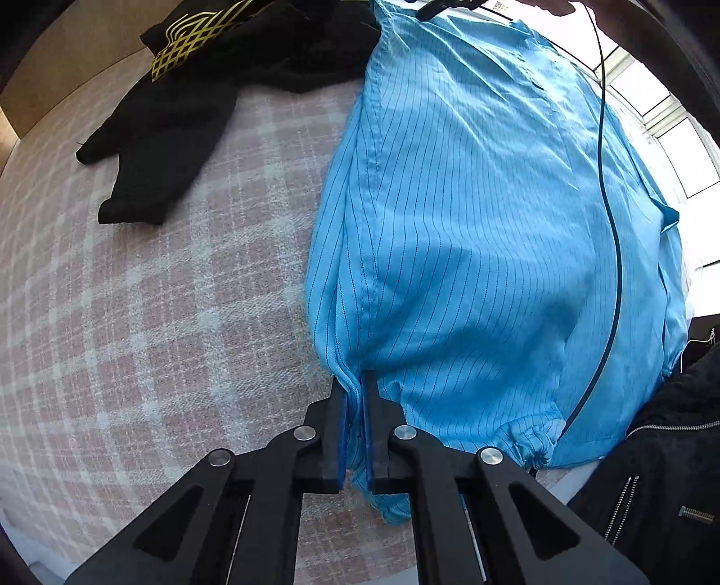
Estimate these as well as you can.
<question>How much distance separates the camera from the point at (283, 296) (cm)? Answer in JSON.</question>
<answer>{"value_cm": 13.7}</answer>
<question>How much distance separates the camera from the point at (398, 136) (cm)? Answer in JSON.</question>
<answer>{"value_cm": 13.4}</answer>
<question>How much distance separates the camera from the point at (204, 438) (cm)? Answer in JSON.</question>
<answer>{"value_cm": 11.8}</answer>
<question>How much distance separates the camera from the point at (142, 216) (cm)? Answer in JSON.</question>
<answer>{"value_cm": 12.7}</answer>
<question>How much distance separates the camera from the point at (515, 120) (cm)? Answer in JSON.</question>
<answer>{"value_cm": 16.7}</answer>
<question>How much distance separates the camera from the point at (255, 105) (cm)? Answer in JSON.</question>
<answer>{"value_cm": 15.5}</answer>
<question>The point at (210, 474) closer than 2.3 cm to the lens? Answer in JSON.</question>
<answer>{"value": false}</answer>
